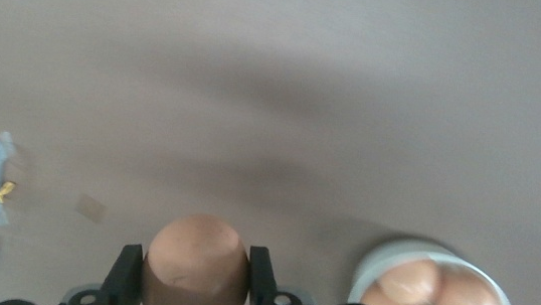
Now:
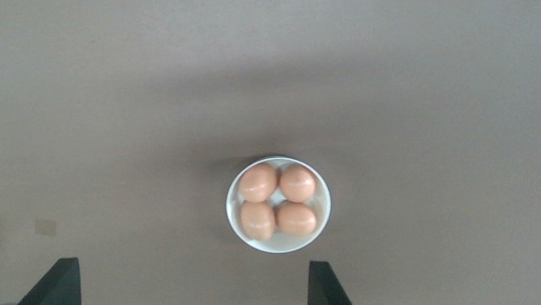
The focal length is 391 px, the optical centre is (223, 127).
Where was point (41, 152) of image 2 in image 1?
[123, 114]
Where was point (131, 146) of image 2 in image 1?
[244, 153]
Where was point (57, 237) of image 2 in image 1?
[100, 224]
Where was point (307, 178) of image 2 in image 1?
[486, 301]
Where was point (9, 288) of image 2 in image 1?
[17, 258]
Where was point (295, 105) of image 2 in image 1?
[494, 187]
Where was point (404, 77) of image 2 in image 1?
out of view
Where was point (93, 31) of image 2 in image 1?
out of view
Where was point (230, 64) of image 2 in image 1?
[431, 100]
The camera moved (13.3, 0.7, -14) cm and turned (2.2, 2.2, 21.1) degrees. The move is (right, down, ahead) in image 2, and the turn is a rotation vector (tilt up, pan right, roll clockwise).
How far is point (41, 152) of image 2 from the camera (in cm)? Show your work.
In image 1: (123, 114)
Lens distortion: small
With the camera's turn undone = (123, 114) rotated by (-2.2, -2.2, -21.1) degrees = (112, 169)
Disparity in x = 112 − 41 = 71 px
Pixels from centre = 112 − 223 = -111 px
Depth = (focal length × move right − pixels from centre × move ahead) / disparity = (391 × 13.3 − (-111) × (-14)) / 71 = (5200.3 − 1554) / 71 = 3646.3 / 71 = 51.4 cm
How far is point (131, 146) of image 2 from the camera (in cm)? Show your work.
In image 1: (244, 153)
Lens distortion: small
With the camera's turn undone = (244, 153) rotated by (-2.2, -2.2, -21.1) degrees = (240, 161)
Disparity in x = 240 − 131 = 109 px
Pixels from centre = 240 − 223 = 17 px
Depth = (focal length × move right − pixels from centre × move ahead) / disparity = (391 × 13.3 − 17 × (-14)) / 109 = (5200.3 − (-238)) / 109 = 5438.3 / 109 = 49.9 cm
